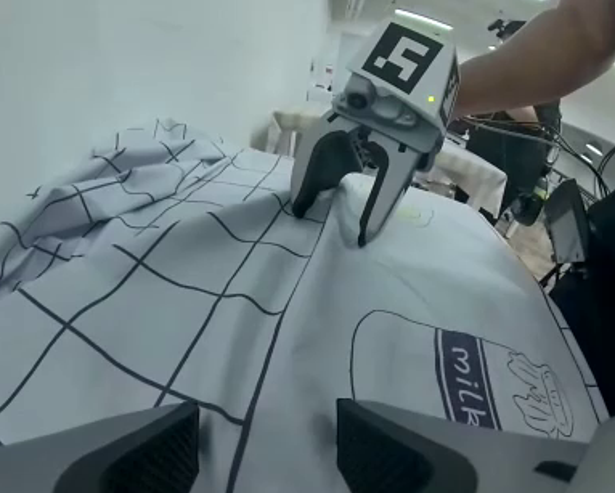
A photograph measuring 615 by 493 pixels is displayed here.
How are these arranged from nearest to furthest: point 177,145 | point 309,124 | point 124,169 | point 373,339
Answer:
1. point 373,339
2. point 124,169
3. point 177,145
4. point 309,124

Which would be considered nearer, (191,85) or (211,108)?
(191,85)

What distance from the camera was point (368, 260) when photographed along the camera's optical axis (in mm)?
215

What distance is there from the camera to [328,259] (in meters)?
0.203

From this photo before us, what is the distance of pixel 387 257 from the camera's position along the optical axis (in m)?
0.226

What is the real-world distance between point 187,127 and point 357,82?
0.344 meters

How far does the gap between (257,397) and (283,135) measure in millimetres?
1004

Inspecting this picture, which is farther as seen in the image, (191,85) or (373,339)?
(191,85)

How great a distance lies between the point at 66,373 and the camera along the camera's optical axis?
72mm

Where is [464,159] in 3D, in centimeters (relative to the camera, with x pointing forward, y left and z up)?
(93.5, -65.4, 37.0)

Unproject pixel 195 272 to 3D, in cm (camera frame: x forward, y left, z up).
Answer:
(15.7, 7.9, -1.7)

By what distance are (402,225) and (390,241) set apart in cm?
5.2

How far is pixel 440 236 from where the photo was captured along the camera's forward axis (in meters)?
0.293

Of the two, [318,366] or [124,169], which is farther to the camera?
[124,169]

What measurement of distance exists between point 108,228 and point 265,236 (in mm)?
151

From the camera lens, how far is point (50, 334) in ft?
0.261

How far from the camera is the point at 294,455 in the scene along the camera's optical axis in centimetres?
8.3

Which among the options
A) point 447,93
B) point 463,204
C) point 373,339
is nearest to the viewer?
point 373,339

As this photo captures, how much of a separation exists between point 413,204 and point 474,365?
266mm

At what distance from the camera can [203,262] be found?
6.55 inches

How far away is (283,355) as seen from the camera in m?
0.122

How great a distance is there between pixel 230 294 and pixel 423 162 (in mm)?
207

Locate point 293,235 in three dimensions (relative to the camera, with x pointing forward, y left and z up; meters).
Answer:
(0.225, 0.013, 0.011)
